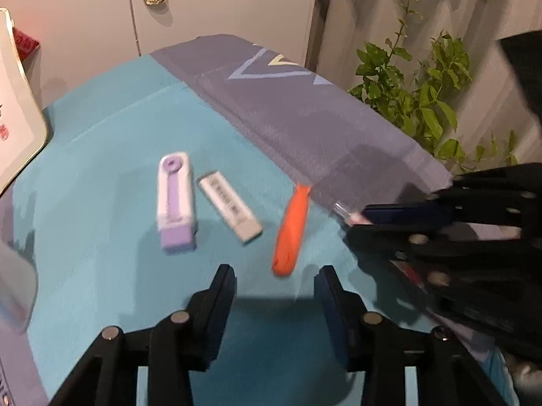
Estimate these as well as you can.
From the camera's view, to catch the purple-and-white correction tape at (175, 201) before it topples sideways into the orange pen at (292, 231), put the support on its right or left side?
Right.
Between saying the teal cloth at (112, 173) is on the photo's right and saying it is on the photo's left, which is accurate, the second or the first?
The second.
